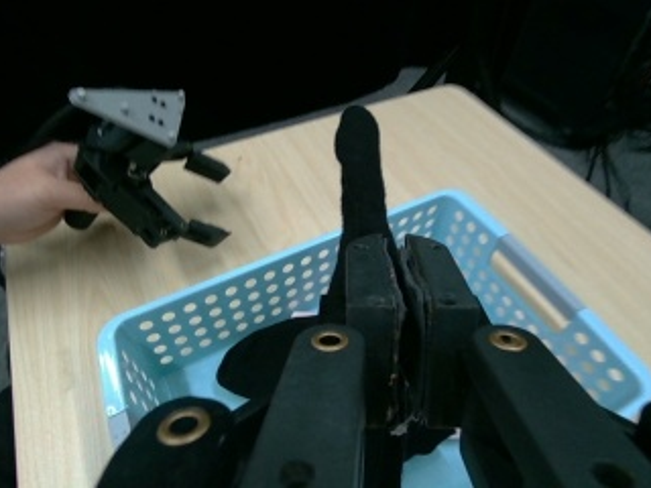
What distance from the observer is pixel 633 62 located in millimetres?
1415

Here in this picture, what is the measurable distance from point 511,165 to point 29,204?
490 millimetres

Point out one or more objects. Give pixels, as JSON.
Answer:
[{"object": "black sock", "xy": [361, 169]}, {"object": "basket", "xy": [523, 279]}]

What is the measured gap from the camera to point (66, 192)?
35.4cm

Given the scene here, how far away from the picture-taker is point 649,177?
147.3 cm

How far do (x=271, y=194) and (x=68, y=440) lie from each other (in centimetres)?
28.5

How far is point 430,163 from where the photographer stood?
52.6cm

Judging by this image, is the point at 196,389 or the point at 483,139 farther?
the point at 483,139

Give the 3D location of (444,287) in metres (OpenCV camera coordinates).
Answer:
(0.023, 0.008, 0.083)

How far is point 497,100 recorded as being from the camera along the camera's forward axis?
1.566 metres

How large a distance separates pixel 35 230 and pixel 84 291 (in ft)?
0.216

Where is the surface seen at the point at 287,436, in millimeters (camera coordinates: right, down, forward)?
(-4, 23, 53)

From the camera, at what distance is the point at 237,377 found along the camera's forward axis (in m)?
0.335

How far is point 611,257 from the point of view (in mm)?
431

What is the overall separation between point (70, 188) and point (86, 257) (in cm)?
10.0

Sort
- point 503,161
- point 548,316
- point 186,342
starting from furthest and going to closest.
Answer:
point 503,161 → point 548,316 → point 186,342

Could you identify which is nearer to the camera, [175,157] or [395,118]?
[175,157]

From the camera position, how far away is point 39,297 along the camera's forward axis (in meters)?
0.404
